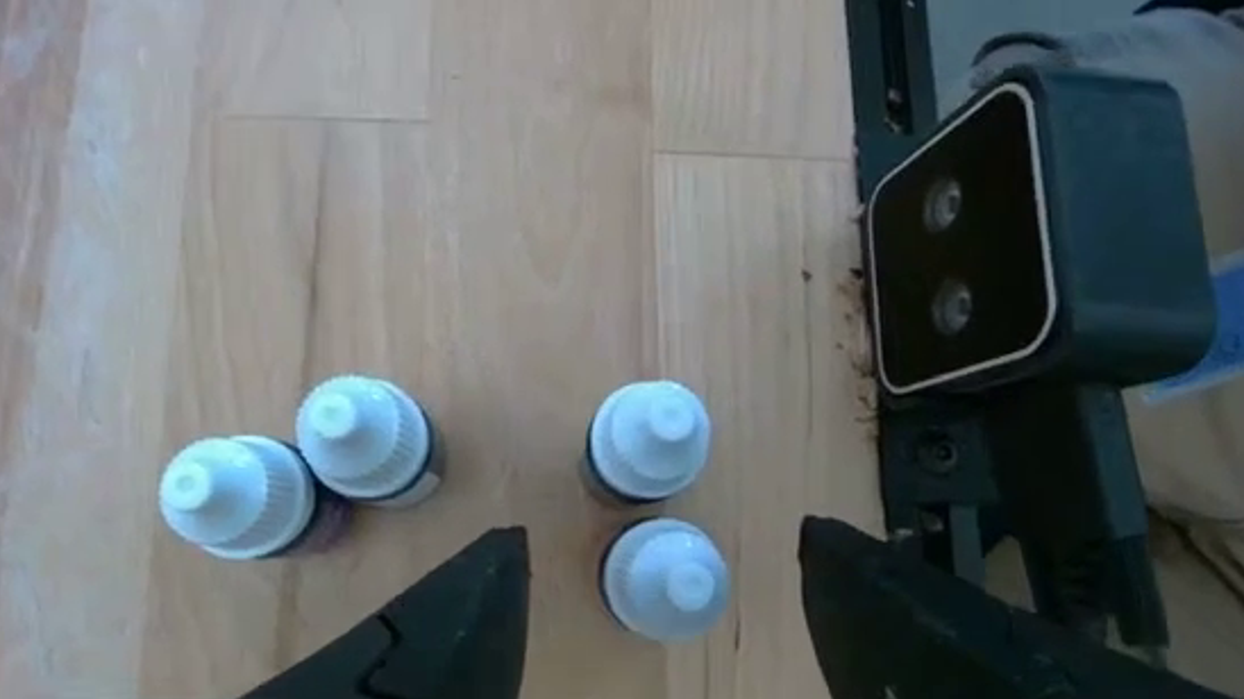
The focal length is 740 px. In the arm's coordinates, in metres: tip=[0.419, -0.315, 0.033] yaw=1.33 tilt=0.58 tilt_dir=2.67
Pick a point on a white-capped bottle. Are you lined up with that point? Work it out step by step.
White-capped bottle: at (371, 445)
Where the gripper would land: (659, 540)
Offset right in the picture ≈ -0.041 m
Offset up in the picture ≈ 0.012 m
Picture right, in the arm's axes = (cos(yaw), sin(yaw)) = (cos(1.33), sin(1.33)) = (0.238, 0.971)
Picture up, in the arm's axes = (-sin(yaw), cos(yaw)) = (-0.971, 0.238)
Move = offset right × picture right + offset up × picture up = -0.041 × (0.238, 0.971) + 0.012 × (-0.971, 0.238) = (-0.021, -0.037) m
Goal = tip + move = (0.419, -0.315) + (-0.021, -0.037) = (0.398, -0.352) m
Distance to move = √((-0.021)² + (-0.037)²) = 0.043 m
Lined up (within 0.02 m)? 0.043 ≥ 0.02, so no
